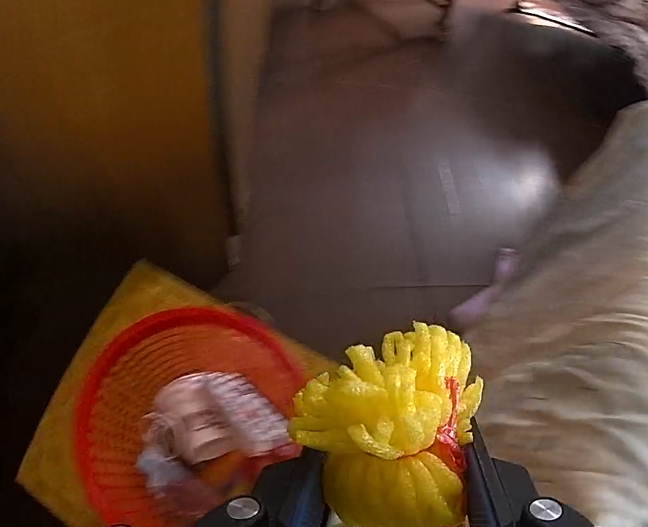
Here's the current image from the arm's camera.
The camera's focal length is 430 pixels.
- the point at <459, 221> camera depth: 856 millimetres
- the point at <519, 223> farther than the point at <309, 320> by: 144 millimetres
- the point at <192, 5> depth: 327 millimetres
- the point at <449, 400> camera range: 92 millimetres
- viewer distance to the point at <455, 230>: 843 millimetres
- the point at <309, 99> depth: 1012 millimetres
